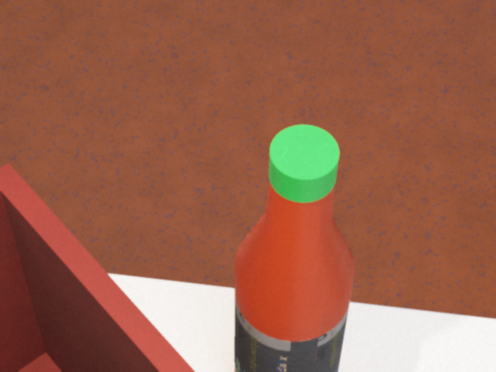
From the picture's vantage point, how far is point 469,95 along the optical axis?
2.00 metres

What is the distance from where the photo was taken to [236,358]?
2.063ft

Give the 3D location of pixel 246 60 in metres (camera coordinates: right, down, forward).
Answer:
(-0.003, -0.224, 2.043)

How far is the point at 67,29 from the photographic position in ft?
6.83

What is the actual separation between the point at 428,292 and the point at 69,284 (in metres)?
1.28

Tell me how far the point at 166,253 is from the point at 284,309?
4.135 feet

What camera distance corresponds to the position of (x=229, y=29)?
2.09 m

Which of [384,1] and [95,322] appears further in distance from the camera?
[384,1]

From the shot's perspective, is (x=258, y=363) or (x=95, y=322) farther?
(x=258, y=363)

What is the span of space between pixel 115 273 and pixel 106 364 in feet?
3.97

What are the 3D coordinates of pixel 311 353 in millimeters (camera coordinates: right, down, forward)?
(32, 86, 584)

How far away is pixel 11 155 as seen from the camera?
1910 millimetres

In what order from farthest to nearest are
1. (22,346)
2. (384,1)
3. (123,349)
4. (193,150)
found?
1. (384,1)
2. (193,150)
3. (22,346)
4. (123,349)

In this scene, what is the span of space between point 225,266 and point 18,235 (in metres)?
1.22

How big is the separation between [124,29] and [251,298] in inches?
62.29

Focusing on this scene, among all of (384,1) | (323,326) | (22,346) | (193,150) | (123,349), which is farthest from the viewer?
(384,1)

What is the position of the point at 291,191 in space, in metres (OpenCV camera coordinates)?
(0.019, 0.002, 0.494)

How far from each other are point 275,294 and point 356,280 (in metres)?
1.24

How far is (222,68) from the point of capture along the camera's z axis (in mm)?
2031

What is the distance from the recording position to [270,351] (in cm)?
58.3

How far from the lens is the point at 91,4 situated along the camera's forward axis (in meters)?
2.12

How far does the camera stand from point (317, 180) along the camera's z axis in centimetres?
48.7

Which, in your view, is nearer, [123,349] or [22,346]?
[123,349]
